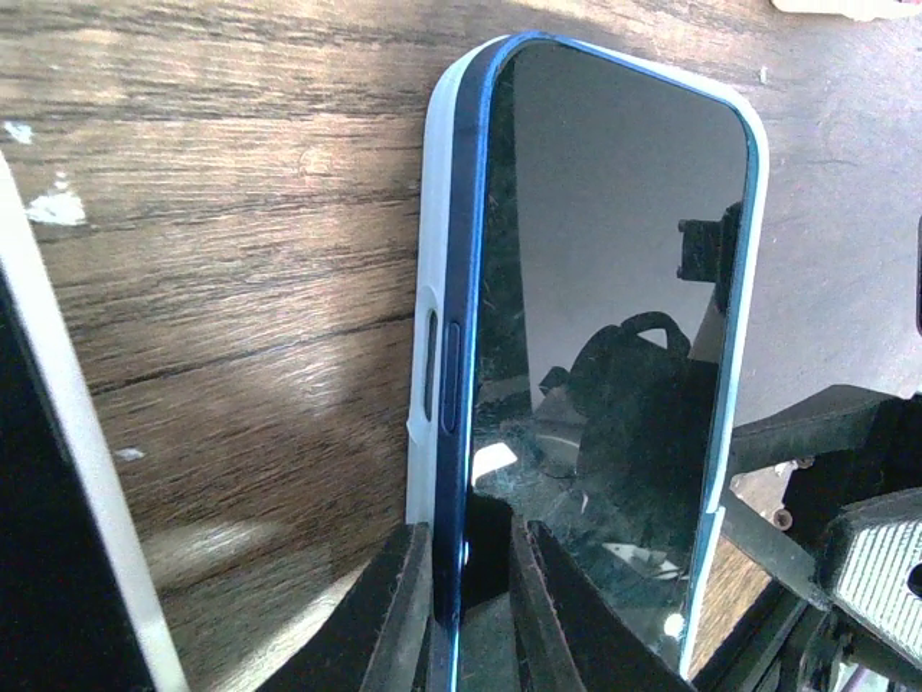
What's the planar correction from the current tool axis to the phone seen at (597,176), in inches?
It's 0.8 inches right and 2.3 inches up.

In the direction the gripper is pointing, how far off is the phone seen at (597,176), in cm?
Around 2.5 centimeters forward.

